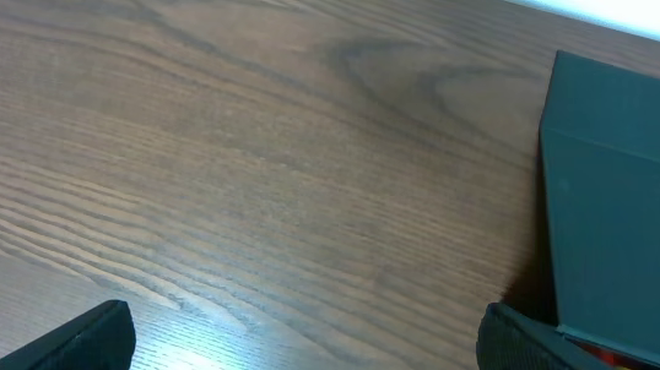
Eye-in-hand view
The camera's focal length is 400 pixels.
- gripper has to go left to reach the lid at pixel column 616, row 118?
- Nope
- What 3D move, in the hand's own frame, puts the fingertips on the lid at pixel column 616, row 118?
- Right 284 mm, then down 33 mm, then forward 276 mm
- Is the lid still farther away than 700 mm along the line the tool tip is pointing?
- Nope
